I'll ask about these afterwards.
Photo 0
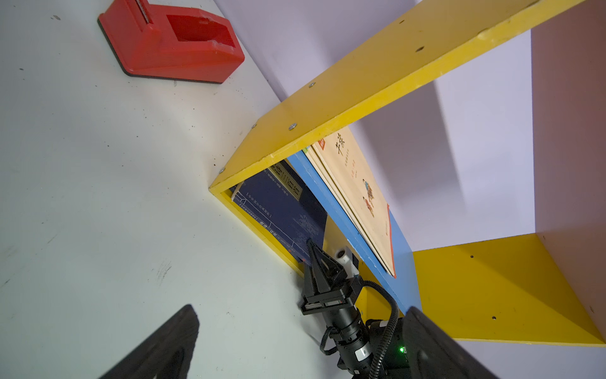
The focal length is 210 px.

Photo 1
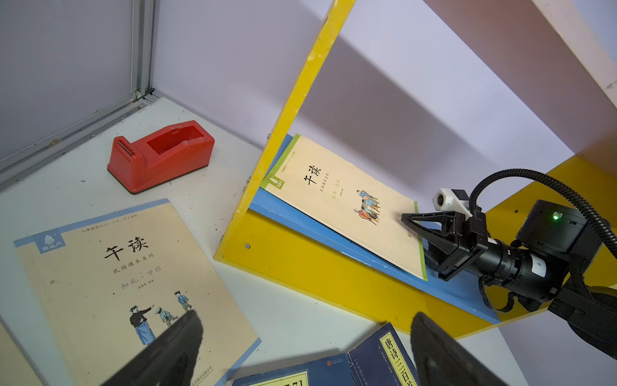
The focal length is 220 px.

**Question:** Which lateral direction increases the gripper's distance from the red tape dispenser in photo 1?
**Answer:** Right

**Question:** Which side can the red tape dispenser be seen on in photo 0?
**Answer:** Left

